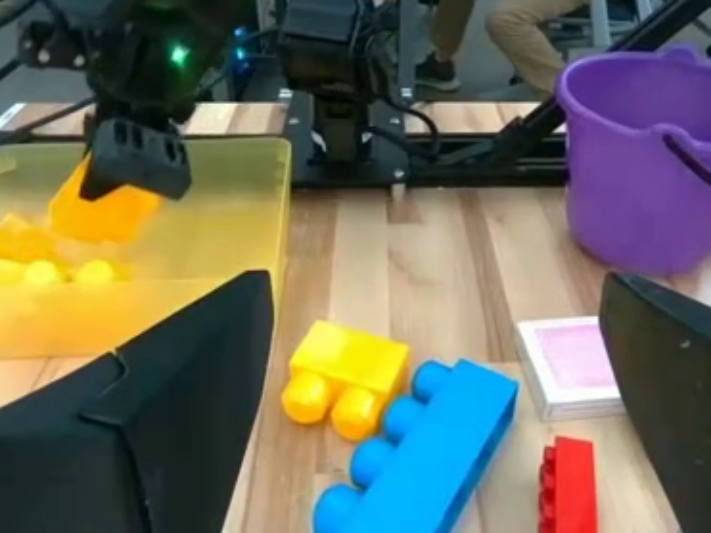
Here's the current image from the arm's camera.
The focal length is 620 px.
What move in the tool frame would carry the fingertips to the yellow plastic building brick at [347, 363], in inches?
1.3 inches left, then 6.4 inches down, then 8.5 inches forward
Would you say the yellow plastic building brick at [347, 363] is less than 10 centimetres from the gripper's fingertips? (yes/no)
No
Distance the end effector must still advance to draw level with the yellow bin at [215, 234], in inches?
About 15.1 inches
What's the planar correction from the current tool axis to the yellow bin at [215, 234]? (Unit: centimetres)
15.6 centimetres left, then 15.4 centimetres down
